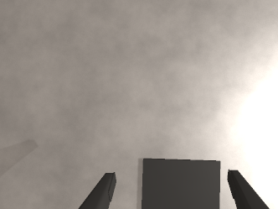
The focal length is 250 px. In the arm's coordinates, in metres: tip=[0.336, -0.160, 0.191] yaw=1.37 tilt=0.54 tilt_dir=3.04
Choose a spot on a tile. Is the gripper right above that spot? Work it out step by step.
Tile: at (181, 199)
Going straight down, the gripper lands at: (179, 149)
Offset right in the picture ≈ 0.002 m
Offset up in the picture ≈ -0.064 m
Picture right, in the arm's axes = (cos(yaw), sin(yaw)) = (cos(1.37), sin(1.37)) = (0.199, 0.980)
Picture up, in the arm's axes = (-sin(yaw), cos(yaw)) = (-0.980, 0.199)
Move = offset right × picture right + offset up × picture up = 0.002 × (0.199, 0.980) + (-0.064) × (-0.980, 0.199) = (0.063, -0.011) m
Goal = tip + move = (0.336, -0.160) + (0.063, -0.011) = (0.399, -0.171) m
Distance to move = √(0.063² + (-0.011)²) = 0.064 m
Lined up (within 0.02 m)? 0.064 ≥ 0.02, so no
